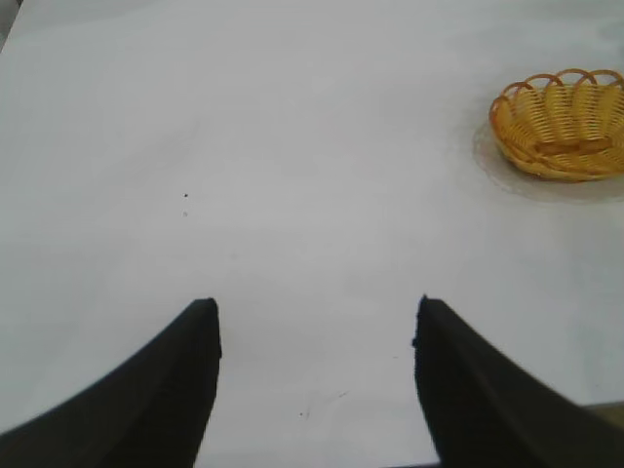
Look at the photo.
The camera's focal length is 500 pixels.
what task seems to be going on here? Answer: it's hard to say, since the gripper is open and isn't holding anything.
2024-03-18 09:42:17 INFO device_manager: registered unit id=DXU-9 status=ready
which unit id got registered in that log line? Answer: the registered unit id is DXU-9.
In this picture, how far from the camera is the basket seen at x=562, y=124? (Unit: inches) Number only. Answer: 18.5
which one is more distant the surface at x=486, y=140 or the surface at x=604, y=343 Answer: surface at x=486, y=140
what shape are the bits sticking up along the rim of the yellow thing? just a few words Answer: rounded loops
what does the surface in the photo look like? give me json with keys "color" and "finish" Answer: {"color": "white", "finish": "slightly shiny"}
